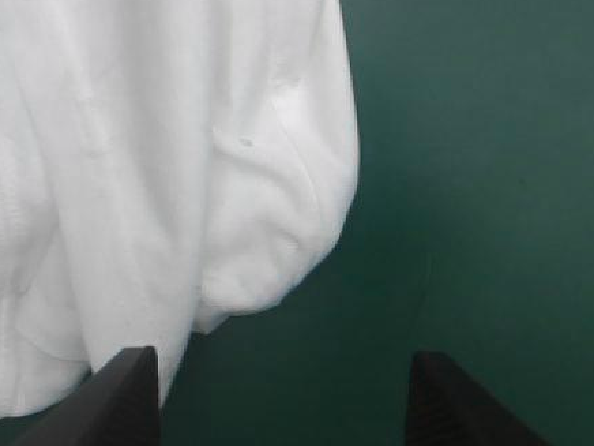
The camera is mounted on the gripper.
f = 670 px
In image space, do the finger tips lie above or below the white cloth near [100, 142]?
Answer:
In the frame, the finger tips are below the white cloth near [100, 142].
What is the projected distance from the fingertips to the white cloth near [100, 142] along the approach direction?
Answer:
About 10.1 centimetres, forward only.
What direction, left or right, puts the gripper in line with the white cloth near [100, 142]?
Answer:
The white cloth near [100, 142]? left.
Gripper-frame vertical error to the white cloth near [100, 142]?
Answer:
You'd move 2.2 centimetres up.
